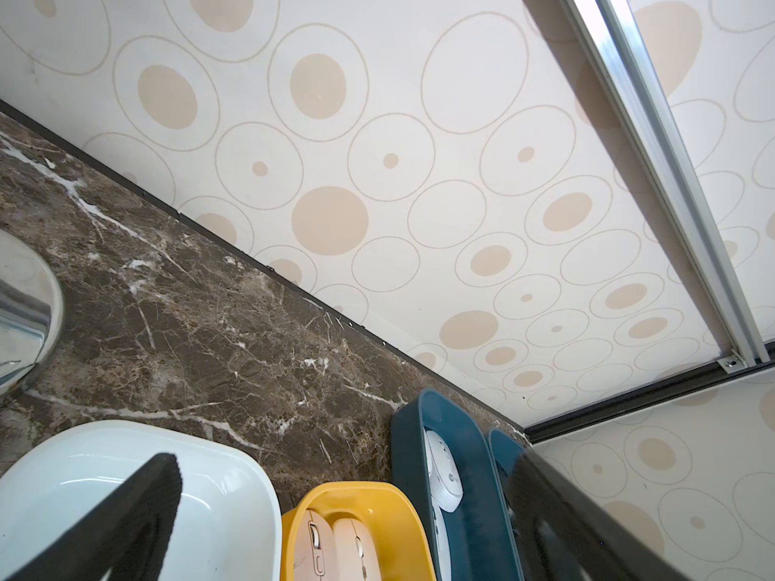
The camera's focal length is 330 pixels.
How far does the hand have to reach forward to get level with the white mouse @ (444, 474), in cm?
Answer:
23.0 cm
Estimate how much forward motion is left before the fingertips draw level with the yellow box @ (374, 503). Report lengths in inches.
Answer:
5.7 in
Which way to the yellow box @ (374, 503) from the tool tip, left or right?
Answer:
right
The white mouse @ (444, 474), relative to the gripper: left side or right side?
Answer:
right
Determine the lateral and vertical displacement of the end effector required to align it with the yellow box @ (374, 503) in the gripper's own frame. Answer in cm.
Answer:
right by 3.3 cm, down by 25.4 cm
